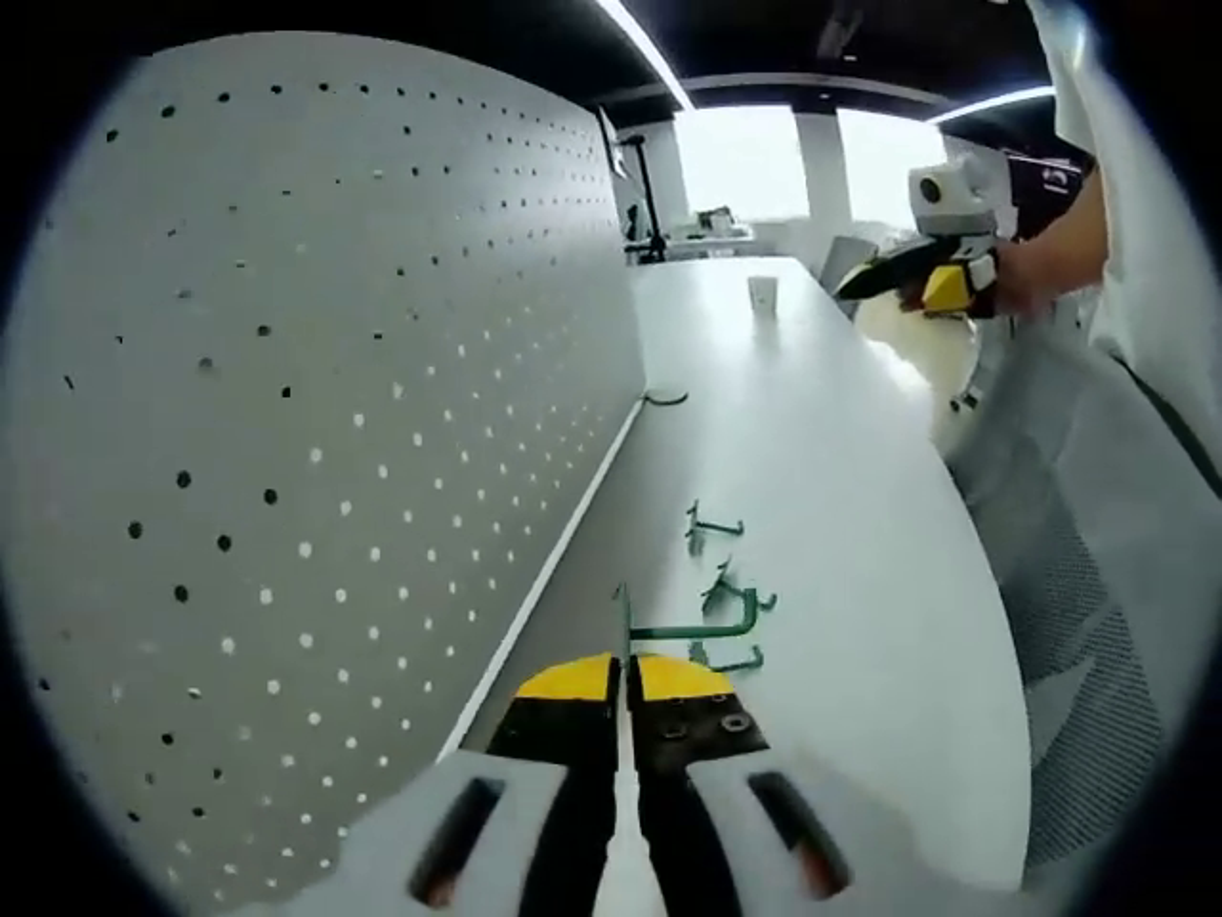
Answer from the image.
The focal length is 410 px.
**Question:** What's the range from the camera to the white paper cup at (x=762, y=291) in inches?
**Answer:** 30.1

